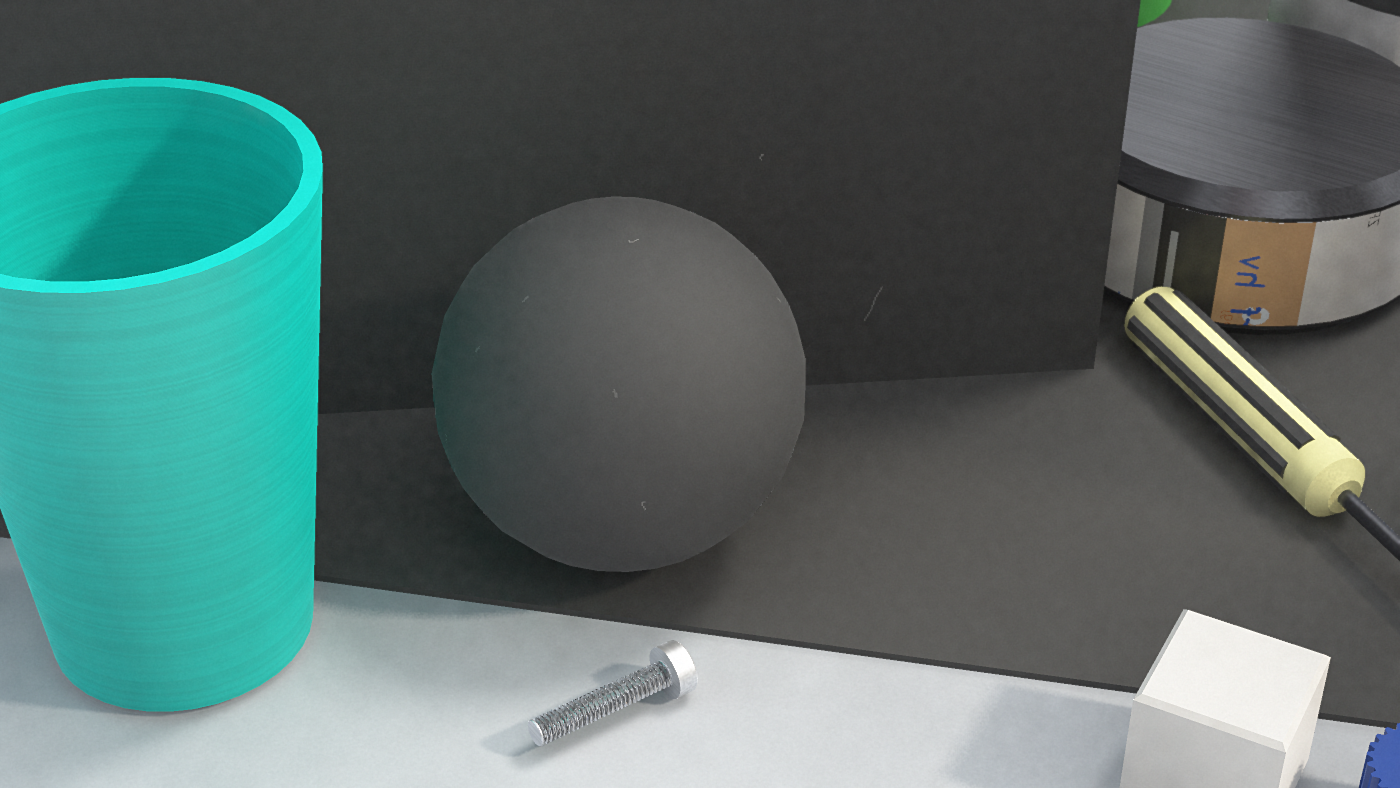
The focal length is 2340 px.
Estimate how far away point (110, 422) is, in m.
0.35
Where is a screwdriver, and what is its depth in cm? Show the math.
Position in the image: (1252, 408)
Edge pixels: (1244, 453), (1297, 398)
Apparent size = sqrt((1297 - 1244)**2 + (453 - 398)**2) = 76 px
True size ~ 1.5 cm
Distance from the camera = focal length * true size / apparent size = 2340 * 1.5 / 76 = 46.2 cm
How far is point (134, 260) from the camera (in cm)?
40.1
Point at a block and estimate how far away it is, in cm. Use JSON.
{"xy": [1224, 710], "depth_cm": 36.6}
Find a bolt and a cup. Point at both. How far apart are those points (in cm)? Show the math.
Bolt: at (621, 693), depth ~ 39.5 cm
Cup: at (161, 382), depth ~ 35.0 cm
Difference across the image ~ 8.5 cm
Depth difference = 39.5 - 35.0 = 4.5 cm
Distance = sqrt(difference across the image**2 + depth difference**2) = sqrt(8.5**2 + 4.5**2) = 9.6 cm
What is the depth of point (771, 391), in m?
0.40
